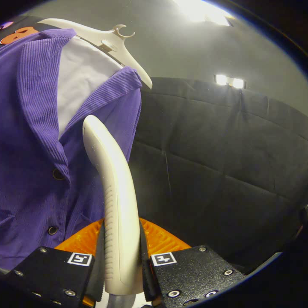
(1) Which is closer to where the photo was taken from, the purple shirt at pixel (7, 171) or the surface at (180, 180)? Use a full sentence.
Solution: Checking the purple shirt at pixel (7, 171) against the surface at (180, 180), the one with less depth is the purple shirt at pixel (7, 171).
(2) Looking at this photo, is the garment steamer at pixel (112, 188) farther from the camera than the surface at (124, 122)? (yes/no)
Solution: no
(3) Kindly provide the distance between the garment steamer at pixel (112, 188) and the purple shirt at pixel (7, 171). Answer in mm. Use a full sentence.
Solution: Measured in 3D, the distance from the garment steamer at pixel (112, 188) to the purple shirt at pixel (7, 171) is 143 mm.
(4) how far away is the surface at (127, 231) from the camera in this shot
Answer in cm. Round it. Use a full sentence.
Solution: From where the picture was taken, the surface at (127, 231) is about 9 cm away.
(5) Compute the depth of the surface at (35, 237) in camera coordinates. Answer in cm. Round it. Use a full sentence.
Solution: The surface at (35, 237) has a depth from the camera of 13 cm.
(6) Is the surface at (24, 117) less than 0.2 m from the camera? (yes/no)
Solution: yes
